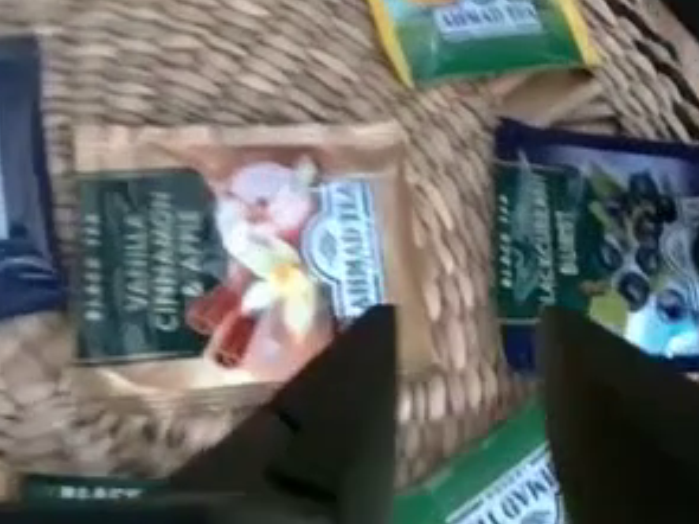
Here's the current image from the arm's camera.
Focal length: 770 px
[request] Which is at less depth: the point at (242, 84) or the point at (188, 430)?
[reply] The point at (188, 430) sits closer.
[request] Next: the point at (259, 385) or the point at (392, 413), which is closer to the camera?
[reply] It's the point at (392, 413).
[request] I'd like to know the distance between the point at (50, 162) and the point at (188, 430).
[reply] I get 6.4 cm.
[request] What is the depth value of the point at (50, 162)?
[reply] Its depth is about 16.7 cm.
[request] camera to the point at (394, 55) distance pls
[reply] Looks like 19.3 cm.
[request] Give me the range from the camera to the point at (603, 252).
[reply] About 19.1 cm from the camera.
